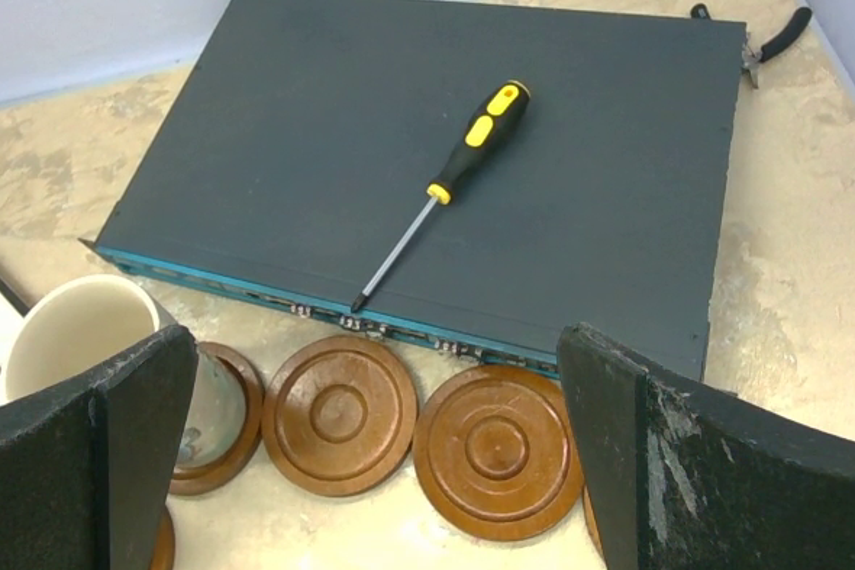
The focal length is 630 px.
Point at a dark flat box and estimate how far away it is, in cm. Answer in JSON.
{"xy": [306, 144], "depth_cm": 49.4}
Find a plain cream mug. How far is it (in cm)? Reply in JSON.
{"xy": [83, 334], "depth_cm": 36.4}
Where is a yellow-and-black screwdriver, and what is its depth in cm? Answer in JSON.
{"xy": [432, 195], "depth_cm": 43.8}
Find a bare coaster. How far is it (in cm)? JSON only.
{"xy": [341, 414], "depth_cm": 43.1}
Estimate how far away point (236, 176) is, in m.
0.495
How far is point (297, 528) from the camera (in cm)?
41.0
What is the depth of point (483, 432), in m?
0.405
